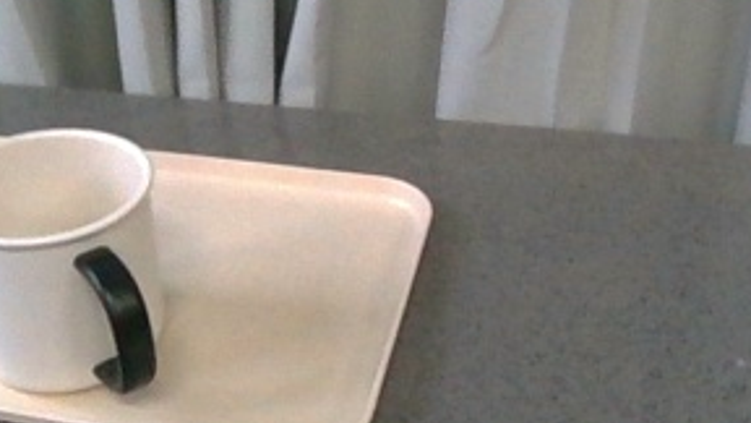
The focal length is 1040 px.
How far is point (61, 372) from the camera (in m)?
0.460
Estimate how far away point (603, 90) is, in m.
0.659
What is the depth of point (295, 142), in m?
0.678
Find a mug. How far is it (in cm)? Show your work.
Position in the image: (40, 212)
Opposite edges: (36, 133), (56, 391)
Apparent span = √((56 − 36)² + (391 − 133)²) = 259 px
Real span ≈ 12.0 cm
Distance = focal length × real span / apparent span = 1040 × 12.0 / 259 = 48.2 cm
